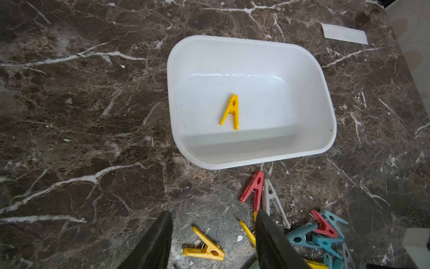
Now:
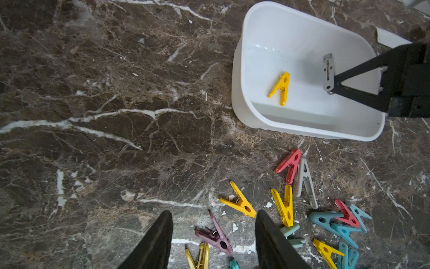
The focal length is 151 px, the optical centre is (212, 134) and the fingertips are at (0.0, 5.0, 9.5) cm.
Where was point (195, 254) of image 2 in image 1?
out of view
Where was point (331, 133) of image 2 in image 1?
[286, 156]
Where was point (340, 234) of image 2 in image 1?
[320, 247]
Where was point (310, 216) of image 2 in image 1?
[286, 237]
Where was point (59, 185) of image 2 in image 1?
out of view
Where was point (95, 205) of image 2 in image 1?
out of view
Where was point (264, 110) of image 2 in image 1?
[218, 140]
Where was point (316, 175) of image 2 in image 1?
[285, 190]
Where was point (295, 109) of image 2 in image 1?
[251, 129]
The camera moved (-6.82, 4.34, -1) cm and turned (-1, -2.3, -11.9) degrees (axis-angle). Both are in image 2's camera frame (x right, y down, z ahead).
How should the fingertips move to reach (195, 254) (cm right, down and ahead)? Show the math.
Match in image 1: out of view, so can't triangulate
Depth by eye ≈ 19.9 cm
Right of the camera ≈ -2.3 cm
Down from the camera ≈ 14.8 cm
Offset = (right, down, depth) − fingertips = (-2.3, 14.8, 19.9) − (0.0, 5.0, 9.5) = (-2.3, 9.8, 10.4) cm
Between the fingers? no
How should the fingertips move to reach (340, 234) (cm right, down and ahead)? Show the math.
Match in image 1: (320, 247)
Lens distortion: small
Corrected for the turn = (320, 247) rotated by (1, 2.3, 11.9) degrees = (302, 266)
Parallax in x = 302 − 340 = -38 px
Pixels from centre = 302 − 212 = 90 px
Depth = (focal length × move right − pixels from centre × move ahead) / parallax = (151 × (-6.82) − 90 × (-1)) / (-38) = (-1029.82 − (-90)) / (-38) = -939.82 / (-38) = 24.7 cm
Right of the camera ≈ 20.9 cm
Down from the camera ≈ 15.4 cm
Offset = (right, down, depth) − fingertips = (20.9, 15.4, 24.7) − (0.0, 5.0, 9.5) = (20.9, 10.4, 15.2) cm
Between the fingers? no
